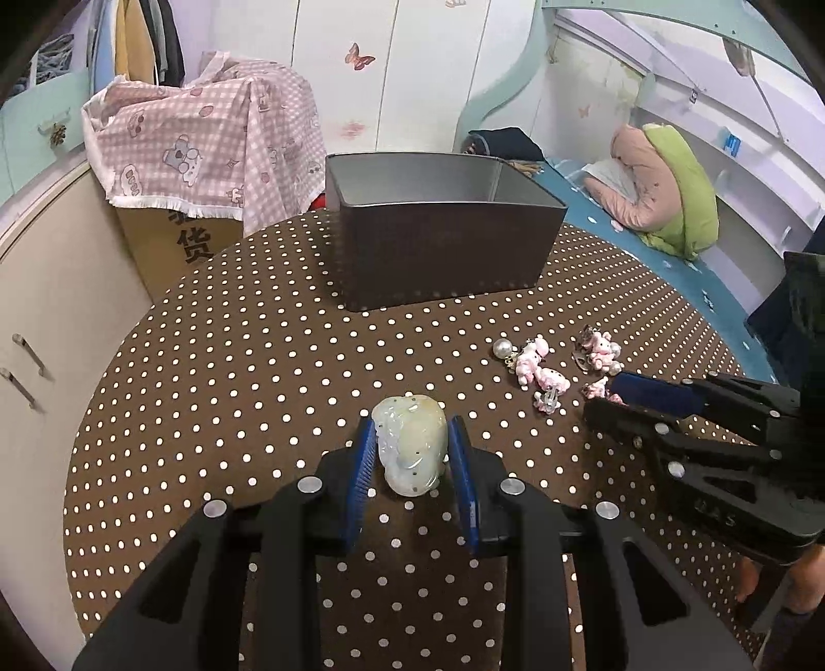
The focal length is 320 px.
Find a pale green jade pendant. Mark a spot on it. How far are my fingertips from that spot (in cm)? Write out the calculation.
Where the fingertips would meet: at (413, 429), depth ≈ 13.1 cm
Pale green jade pendant: at (410, 445), depth ≈ 11.6 cm
Forward = object depth − fingertip depth = 11.6 − 13.1 = -1.5 cm
Right of the fingertips ≈ -0.1 cm
Down from the fingertips ≈ 0.2 cm
Total distance = √(forward² + right² + down²) = √((-1.5)² + (-0.1)² + 0.2²) = 1.5 cm
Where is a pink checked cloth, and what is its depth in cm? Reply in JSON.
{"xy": [207, 139], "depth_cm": 44.9}
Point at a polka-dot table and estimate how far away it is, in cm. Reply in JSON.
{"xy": [247, 370], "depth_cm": 15.3}
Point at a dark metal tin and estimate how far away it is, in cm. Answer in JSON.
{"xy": [443, 241], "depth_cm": 16.9}
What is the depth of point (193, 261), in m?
0.701
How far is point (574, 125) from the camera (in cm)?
132.8
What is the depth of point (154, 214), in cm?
55.6
